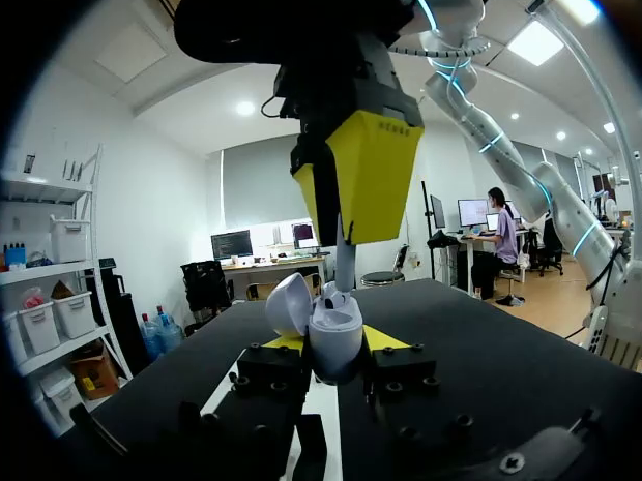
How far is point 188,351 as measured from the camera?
13.09 inches

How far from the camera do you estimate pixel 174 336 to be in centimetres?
135.4

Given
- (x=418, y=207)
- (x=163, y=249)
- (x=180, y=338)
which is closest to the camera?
(x=180, y=338)

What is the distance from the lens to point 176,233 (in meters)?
2.287

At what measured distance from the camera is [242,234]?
107.90 inches

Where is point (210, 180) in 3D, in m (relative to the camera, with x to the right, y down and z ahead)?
(-1.722, -0.932, 2.998)

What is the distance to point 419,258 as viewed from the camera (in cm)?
280.8

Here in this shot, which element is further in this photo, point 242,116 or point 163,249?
point 242,116

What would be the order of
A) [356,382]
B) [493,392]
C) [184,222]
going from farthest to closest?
[184,222]
[356,382]
[493,392]

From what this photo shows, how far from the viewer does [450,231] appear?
102.19 inches

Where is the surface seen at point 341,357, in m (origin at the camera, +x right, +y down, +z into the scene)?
(0.008, 0.051, 0.085)

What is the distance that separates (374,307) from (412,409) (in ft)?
1.545

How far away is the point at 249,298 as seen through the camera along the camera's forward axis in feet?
4.429

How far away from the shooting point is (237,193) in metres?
2.966

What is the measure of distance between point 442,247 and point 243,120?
2.741 metres

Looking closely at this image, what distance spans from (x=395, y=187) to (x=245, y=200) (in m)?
3.146

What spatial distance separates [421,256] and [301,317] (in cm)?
305.9

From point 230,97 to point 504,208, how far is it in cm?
291.7

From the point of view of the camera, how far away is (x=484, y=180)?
100.69 inches

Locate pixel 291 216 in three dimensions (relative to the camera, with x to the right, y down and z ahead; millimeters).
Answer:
(-398, -320, 2910)

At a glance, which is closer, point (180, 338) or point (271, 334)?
point (271, 334)

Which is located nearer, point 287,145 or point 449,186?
point 449,186
